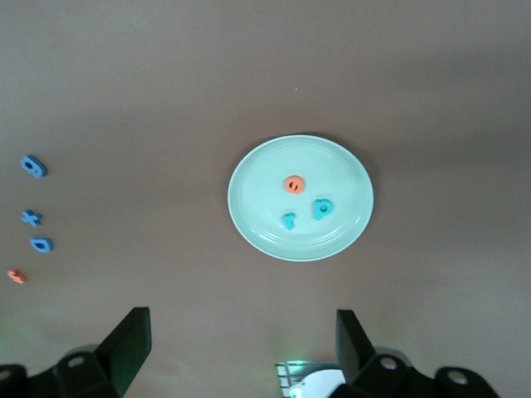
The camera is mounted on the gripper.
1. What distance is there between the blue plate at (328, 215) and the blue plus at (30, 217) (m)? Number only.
0.49
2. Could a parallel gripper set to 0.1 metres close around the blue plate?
Nope
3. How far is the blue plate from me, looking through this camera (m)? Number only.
0.47
